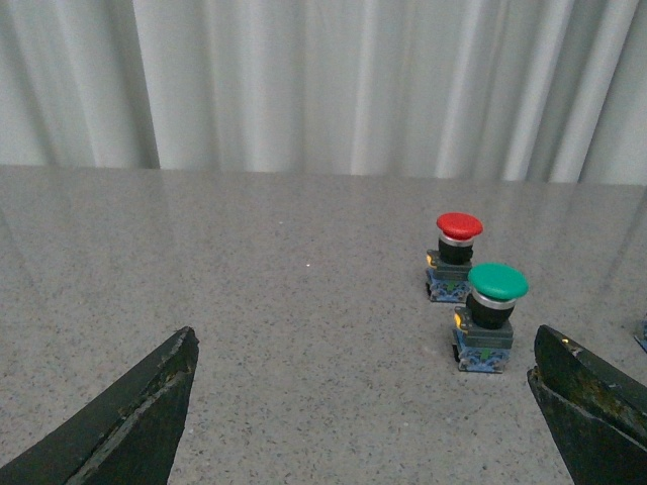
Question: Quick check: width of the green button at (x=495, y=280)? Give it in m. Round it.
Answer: Roughly 0.04 m.

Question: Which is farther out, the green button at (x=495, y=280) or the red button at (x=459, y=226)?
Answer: The red button.

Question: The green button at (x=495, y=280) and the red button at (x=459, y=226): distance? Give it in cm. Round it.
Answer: Roughly 9 cm.

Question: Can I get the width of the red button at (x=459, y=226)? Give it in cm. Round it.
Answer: Roughly 4 cm.

